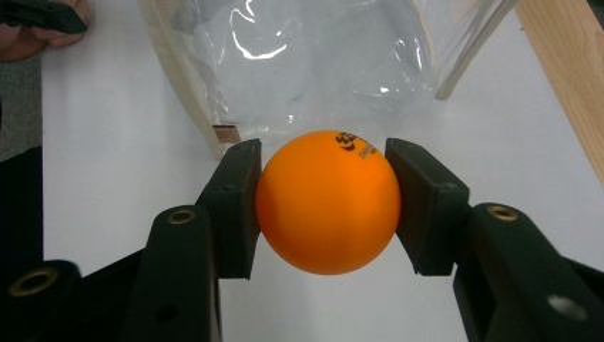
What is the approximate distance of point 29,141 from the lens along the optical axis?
1.051 m

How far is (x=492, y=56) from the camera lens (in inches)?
12.14

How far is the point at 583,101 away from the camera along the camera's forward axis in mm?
311

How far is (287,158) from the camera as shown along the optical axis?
90 mm

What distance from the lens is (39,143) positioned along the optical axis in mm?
1045

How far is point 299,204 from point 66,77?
1.155 ft

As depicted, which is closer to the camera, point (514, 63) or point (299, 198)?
point (299, 198)

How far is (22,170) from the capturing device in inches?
16.98

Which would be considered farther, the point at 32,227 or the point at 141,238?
the point at 32,227

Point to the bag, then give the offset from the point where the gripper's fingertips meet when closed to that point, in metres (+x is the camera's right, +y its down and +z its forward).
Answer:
(314,64), offset (0.004, -0.113, 0.199)

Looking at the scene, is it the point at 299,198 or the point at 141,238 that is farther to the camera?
the point at 141,238

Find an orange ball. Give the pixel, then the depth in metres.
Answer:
[328, 200], 0.081 metres

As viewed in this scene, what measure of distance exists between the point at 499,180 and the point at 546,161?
0.157ft

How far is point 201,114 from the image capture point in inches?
8.38

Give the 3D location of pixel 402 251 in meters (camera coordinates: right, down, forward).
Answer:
(0.086, 0.069, 0.264)

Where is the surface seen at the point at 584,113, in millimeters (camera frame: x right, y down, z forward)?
(283, -57, 307)

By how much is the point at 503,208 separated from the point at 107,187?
12.24 inches

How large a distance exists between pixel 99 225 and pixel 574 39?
0.515m

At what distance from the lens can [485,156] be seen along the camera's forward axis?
28.3 centimetres
